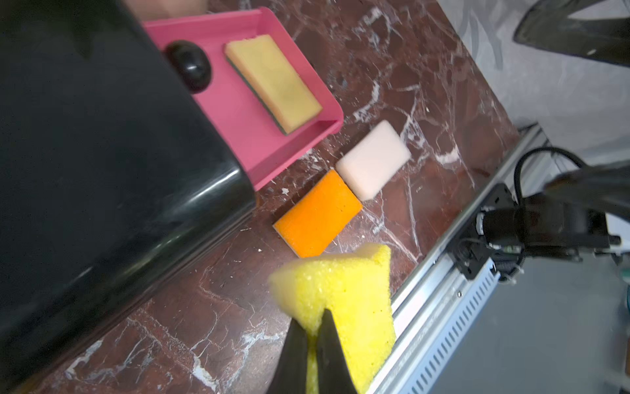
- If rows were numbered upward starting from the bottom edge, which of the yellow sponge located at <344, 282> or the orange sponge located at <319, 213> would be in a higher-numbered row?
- The orange sponge
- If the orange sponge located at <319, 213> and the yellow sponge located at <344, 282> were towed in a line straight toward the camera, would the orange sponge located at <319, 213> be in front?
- No
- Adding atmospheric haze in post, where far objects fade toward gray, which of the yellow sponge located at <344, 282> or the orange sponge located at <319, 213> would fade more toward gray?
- The orange sponge
